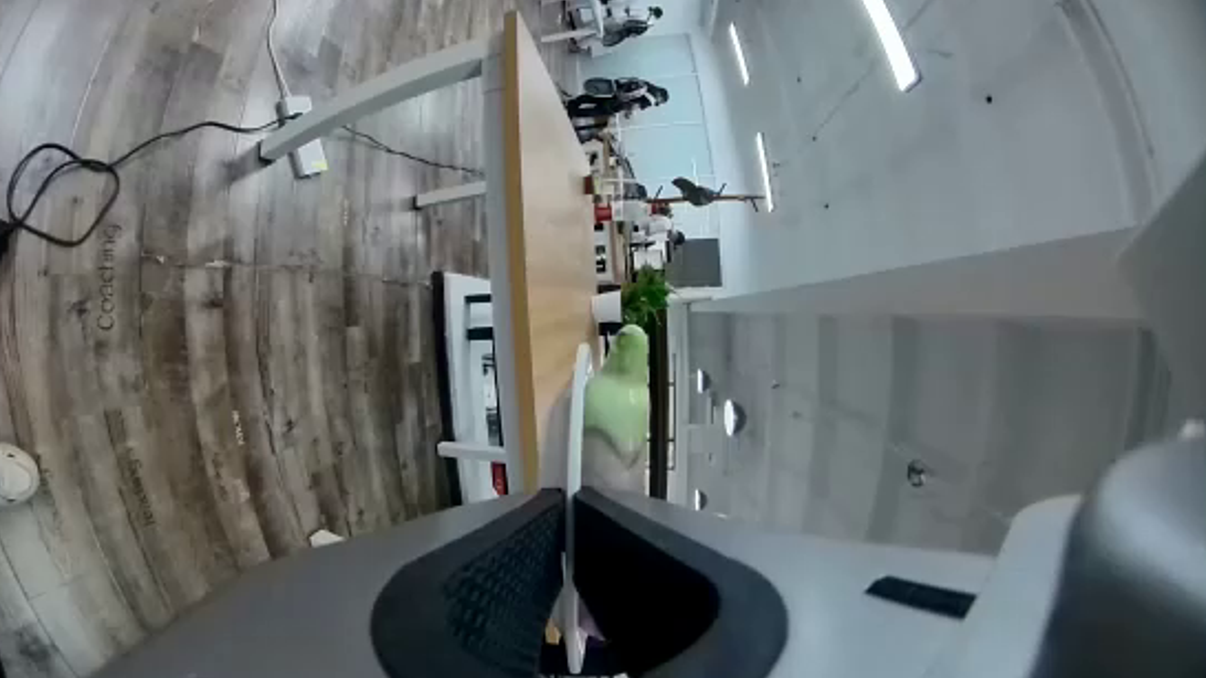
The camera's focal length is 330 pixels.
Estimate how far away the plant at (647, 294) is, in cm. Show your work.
Physical span ≈ 17.8 cm
Edge pixels: (622, 320), (663, 279)
Span in pixels = √((663 - 622)² + (320 - 279)²) = 58 px
Distance from the camera = focal length × physical span / span in pixels = 330 × 17.8 / 58 = 101.3 cm
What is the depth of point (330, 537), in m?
0.754
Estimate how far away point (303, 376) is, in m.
0.786
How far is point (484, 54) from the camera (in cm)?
45.2
